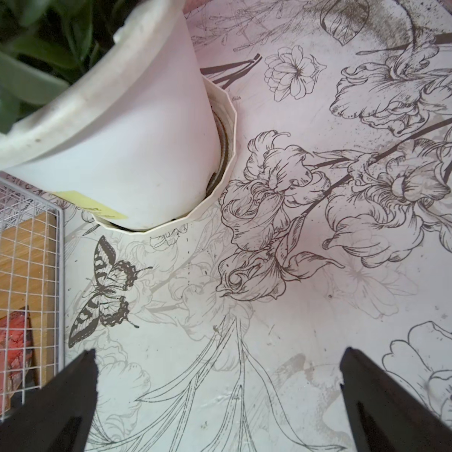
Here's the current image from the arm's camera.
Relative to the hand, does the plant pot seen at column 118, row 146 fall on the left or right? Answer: Left
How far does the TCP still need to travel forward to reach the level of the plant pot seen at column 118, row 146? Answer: 6.7cm
